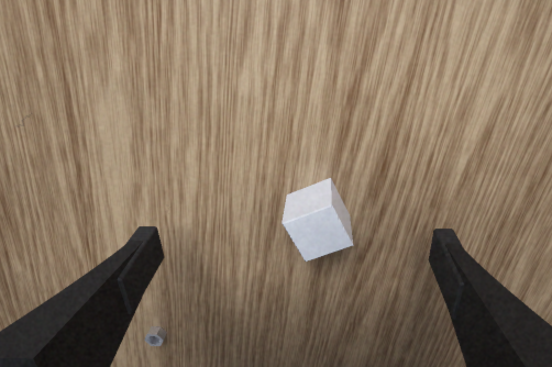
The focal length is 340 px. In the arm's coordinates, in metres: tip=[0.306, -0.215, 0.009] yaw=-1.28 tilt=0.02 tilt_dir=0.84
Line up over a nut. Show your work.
Nut: pixel (155, 336)
Going straight down, the gripper lands at: (294, 240)
Gap right in the image ~ -0.084 m
Gap up in the image ~ -0.089 m
Image right, in the arm's axes = (cos(yaw), sin(yaw)) = (cos(-1.28), sin(-1.28)) = (0.287, -0.958)
Image up, in the arm's axes = (-sin(yaw), cos(yaw)) = (0.958, 0.287)
Move = gap right * image right + gap up * image up = -0.084 * (0.287, -0.958) + (-0.089) * (0.958, 0.287) = (-0.109, 0.055) m
Target = tip + move = (0.306, -0.215) + (-0.109, 0.055) = (0.197, -0.160) m
Length of the move = sqrt((-0.109)**2 + 0.055**2) = 0.122 m
Lined up to begin with (within 0.02 m)? 0.122 >= 0.02, so no
